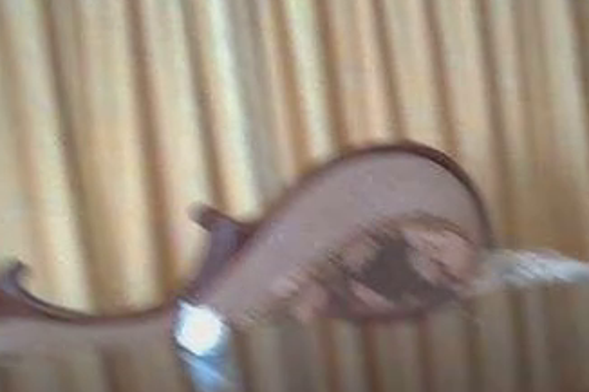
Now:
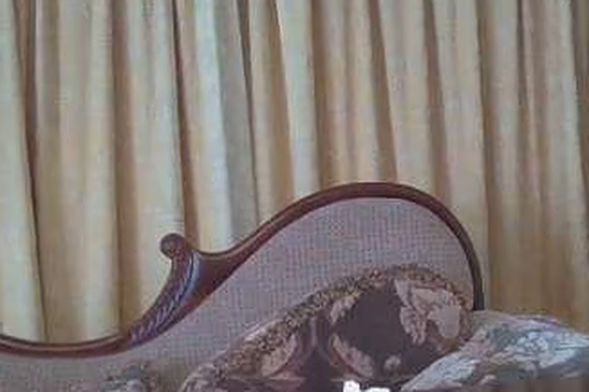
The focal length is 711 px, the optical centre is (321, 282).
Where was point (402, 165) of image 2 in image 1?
[411, 123]
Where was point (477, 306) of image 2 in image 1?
[486, 244]
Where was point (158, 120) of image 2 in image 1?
[181, 102]
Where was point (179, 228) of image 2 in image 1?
[210, 200]
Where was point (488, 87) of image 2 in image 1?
[489, 42]
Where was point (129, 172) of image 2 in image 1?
[159, 153]
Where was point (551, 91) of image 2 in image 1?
[551, 40]
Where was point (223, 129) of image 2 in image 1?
[241, 105]
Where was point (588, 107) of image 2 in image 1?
[587, 52]
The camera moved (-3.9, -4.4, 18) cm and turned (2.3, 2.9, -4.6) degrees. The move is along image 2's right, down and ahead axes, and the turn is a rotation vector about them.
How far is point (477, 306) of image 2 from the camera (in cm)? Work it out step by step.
In image 1: (486, 244)
Lens distortion: small
Corrected for the turn = (486, 244) rotated by (-2.3, -2.9, 4.6) degrees = (450, 285)
Disparity in x = 450 - 477 = -27 px
Pixels from centre = 450 - 321 = 129 px
Depth = (focal length · move right - pixels from centre · move ahead) / disparity = (711 · (-3.9) - 129 · 18) / (-27) = (-2772.9 - 2322) / (-27) = -5094.9 / (-27) = 188.7 cm
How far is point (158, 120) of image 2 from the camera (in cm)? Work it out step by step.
In image 1: (181, 102)
Lens distortion: small
Corrected for the turn = (181, 102) rotated by (-2.3, -2.9, 4.6) degrees = (159, 118)
Disparity in y = 118 - 120 = -2 px, too small to triangulate
Depth ≈ 231.5 cm
